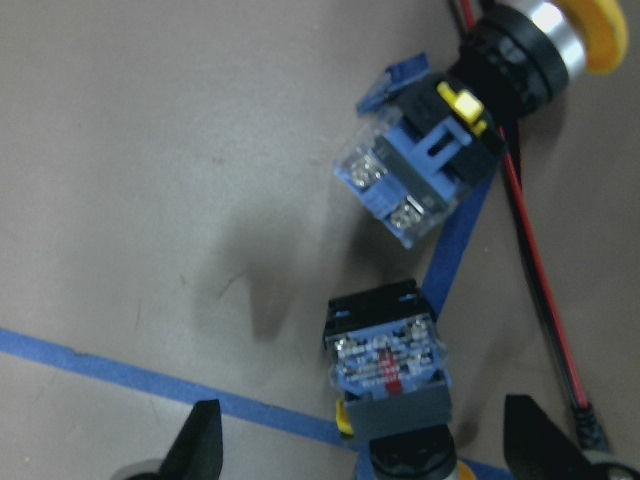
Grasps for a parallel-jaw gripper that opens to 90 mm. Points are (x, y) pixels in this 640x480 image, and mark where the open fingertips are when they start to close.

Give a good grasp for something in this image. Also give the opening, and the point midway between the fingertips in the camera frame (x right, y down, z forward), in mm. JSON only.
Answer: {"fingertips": [[345, 88], [466, 215]], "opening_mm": 54, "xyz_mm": [26, -27, 142]}

